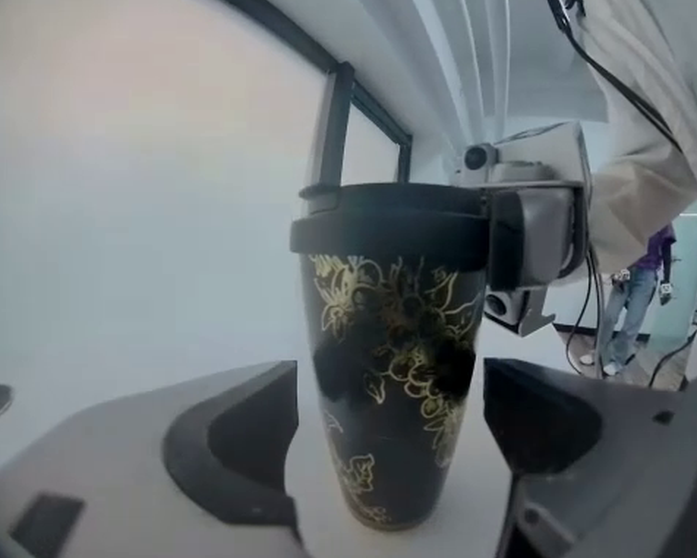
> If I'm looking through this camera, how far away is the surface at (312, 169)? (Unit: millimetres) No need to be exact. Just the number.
956
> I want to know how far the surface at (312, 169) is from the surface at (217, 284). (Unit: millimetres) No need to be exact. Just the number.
638
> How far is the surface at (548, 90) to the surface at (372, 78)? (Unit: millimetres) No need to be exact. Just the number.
2571
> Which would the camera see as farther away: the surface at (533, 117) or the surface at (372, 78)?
surface at (533, 117)
